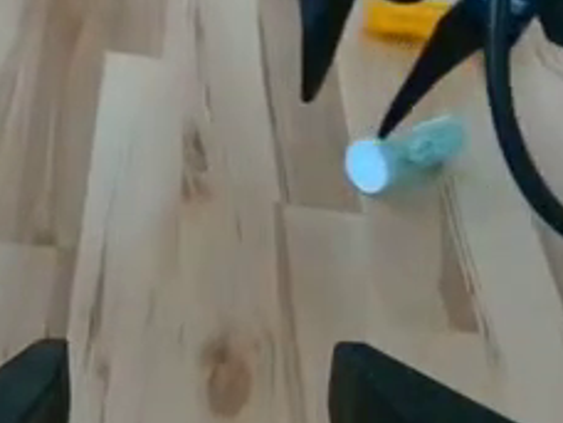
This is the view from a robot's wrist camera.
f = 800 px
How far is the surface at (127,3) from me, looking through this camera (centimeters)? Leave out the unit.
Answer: 46.8
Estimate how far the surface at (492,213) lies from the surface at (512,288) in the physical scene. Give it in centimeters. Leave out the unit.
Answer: 4.6
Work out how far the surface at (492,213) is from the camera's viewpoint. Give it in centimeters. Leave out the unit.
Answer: 41.6
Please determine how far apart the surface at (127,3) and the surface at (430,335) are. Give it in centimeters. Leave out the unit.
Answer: 26.0
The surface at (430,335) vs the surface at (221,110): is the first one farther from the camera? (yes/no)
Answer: no
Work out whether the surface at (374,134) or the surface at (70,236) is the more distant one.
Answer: surface at (374,134)
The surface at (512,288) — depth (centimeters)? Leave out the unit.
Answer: 38.4
